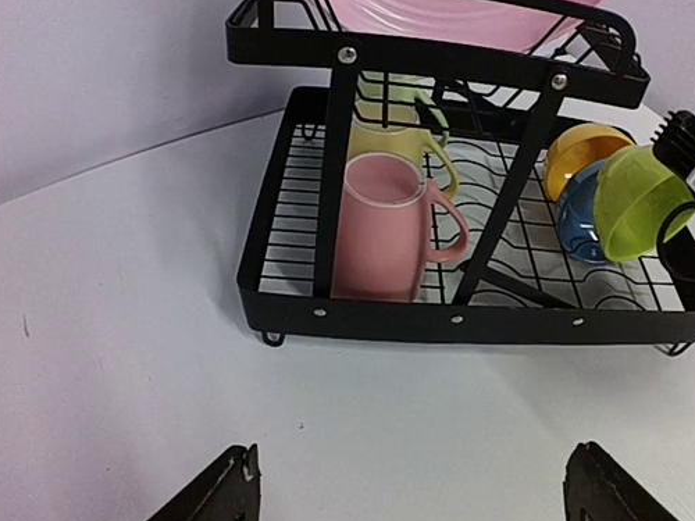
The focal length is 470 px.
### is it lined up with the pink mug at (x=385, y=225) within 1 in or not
no

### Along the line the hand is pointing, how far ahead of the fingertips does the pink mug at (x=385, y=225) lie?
8.2 in

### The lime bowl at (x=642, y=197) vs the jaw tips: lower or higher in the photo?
higher

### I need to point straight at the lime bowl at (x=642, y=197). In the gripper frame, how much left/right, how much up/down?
right by 6.7 in; down by 1.1 in

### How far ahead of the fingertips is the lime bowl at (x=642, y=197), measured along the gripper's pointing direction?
9.5 in

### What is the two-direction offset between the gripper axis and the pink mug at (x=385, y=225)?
left by 0.7 in; down by 1.5 in

